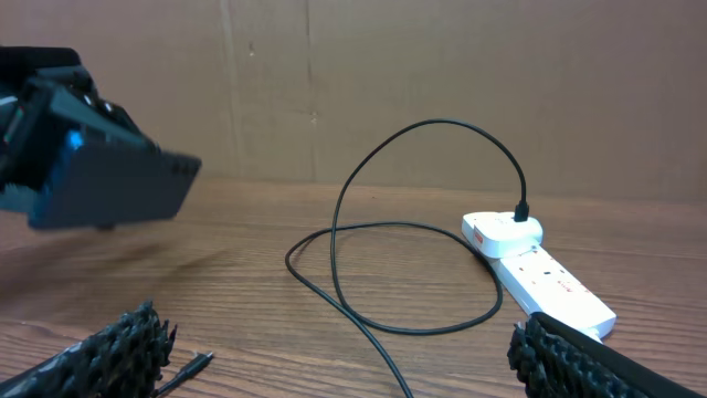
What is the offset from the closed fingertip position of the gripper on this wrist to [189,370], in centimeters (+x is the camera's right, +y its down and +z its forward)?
(-13.1, 10.7, 19.5)

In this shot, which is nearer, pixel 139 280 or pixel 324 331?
pixel 324 331

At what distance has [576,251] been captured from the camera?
1.426ft

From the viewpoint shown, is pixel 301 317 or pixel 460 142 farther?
pixel 460 142

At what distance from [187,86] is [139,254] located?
1.035 ft

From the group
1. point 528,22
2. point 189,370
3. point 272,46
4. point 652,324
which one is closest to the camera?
point 189,370

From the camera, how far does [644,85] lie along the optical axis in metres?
0.501

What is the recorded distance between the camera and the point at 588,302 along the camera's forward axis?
0.317m

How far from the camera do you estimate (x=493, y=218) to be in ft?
1.312

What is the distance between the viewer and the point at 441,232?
1.583 feet

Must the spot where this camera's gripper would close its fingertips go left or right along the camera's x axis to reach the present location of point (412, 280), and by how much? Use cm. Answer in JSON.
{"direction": "right", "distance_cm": 6.9}

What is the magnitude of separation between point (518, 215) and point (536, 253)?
0.145 ft

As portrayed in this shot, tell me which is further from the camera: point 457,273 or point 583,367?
point 457,273

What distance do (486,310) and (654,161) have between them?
414 mm

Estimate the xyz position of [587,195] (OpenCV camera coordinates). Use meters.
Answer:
(0.383, -0.003, 0.576)

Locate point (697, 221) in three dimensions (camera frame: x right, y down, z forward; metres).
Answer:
(0.478, 0.034, 0.490)

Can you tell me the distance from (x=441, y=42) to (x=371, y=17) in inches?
4.30

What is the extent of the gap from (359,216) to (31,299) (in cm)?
39.4

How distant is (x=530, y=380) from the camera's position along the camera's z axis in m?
0.092

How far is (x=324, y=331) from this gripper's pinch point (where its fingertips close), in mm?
254

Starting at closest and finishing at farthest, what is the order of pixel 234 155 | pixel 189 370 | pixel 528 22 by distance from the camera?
pixel 189 370 < pixel 528 22 < pixel 234 155

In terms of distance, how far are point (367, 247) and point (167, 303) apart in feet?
0.766

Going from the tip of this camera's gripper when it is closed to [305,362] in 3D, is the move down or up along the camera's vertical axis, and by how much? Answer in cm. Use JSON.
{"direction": "down", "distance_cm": 10.4}

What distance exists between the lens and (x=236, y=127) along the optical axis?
636 mm

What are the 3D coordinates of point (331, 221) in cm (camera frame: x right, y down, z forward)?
(-2.7, 3.5, 51.8)

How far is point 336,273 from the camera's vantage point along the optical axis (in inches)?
16.12

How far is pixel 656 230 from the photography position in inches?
18.58
